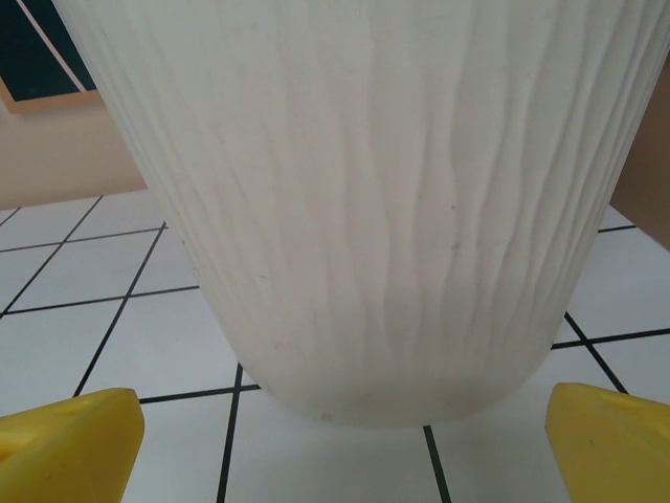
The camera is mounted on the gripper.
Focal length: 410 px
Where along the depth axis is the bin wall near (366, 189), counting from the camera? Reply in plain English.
Approximately 11.9 cm.
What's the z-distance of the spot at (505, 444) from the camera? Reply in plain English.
About 19.1 cm from the camera.
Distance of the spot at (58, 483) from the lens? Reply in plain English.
I'd estimate 6.7 cm.
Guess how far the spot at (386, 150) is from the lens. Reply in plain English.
11.3 cm from the camera.
